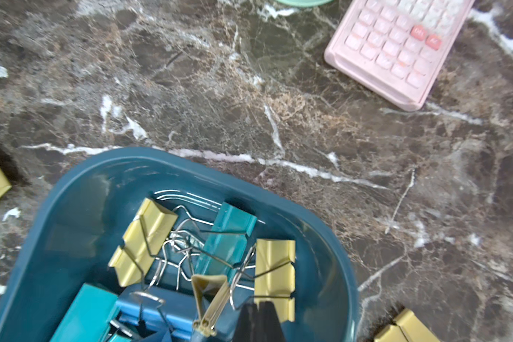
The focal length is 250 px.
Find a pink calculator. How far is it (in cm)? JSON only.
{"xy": [389, 47], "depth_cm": 18.1}
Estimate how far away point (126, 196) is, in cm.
16.7
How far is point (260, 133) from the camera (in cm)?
19.2
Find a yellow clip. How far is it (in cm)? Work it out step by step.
Location: (151, 224)
Edge pixels: (123, 236), (157, 254)
Span in the image = sqrt((157 - 123)^2 + (254 - 236)^2) = 38 px
Physical span ≈ 2.6 cm
Depth = focal length * physical span / span in the image = 250 * 2.6 / 38 = 17.1 cm
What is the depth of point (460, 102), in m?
0.198
